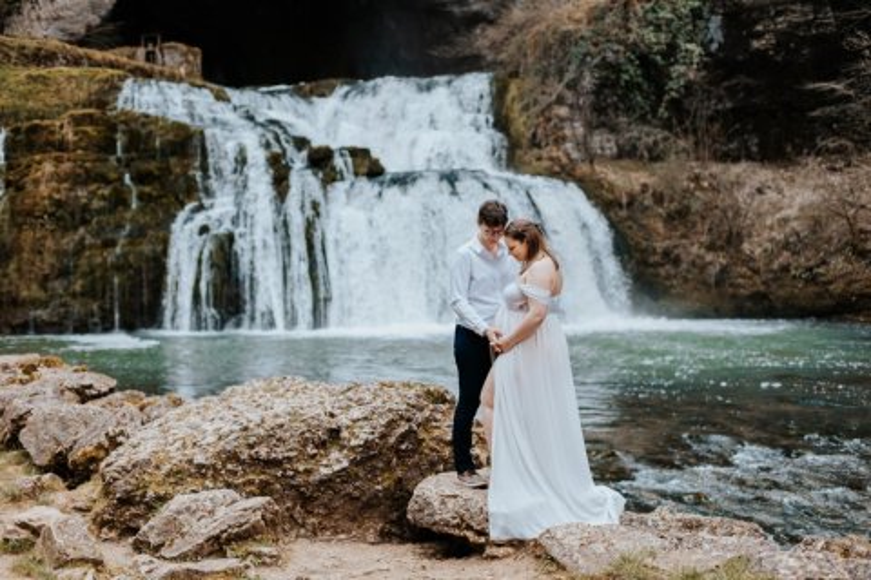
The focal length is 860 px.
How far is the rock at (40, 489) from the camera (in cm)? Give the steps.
Edges: (7, 492), (65, 483)
Real span ~ 40.6 cm
Span in pixels = sqrt((65 - 7)**2 + (492 - 483)**2) = 59 px
Distance = focal length * real span / span in pixels = 860 * 40.6 / 59 = 591.8 cm
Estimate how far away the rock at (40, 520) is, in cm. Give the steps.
Edges: (12, 517), (59, 517)
Real span ~ 26.4 cm
Span in pixels = 59 - 12 = 47 px
Distance = focal length * real span / span in pixels = 860 * 26.4 / 47 = 483.1 cm
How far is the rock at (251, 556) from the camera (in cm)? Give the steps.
Edges: (228, 553), (281, 555)
Real span ~ 28.8 cm
Span in pixels = sqrt((281 - 228)**2 + (555 - 553)**2) = 53 px
Distance = focal length * real span / span in pixels = 860 * 28.8 / 53 = 467.3 cm
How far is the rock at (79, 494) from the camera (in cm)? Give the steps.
Edges: (51, 504), (101, 485)
Real span ~ 35.3 cm
Span in pixels = sqrt((101 - 51)**2 + (504 - 485)**2) = 53 px
Distance = focal length * real span / span in pixels = 860 * 35.3 / 53 = 572.8 cm
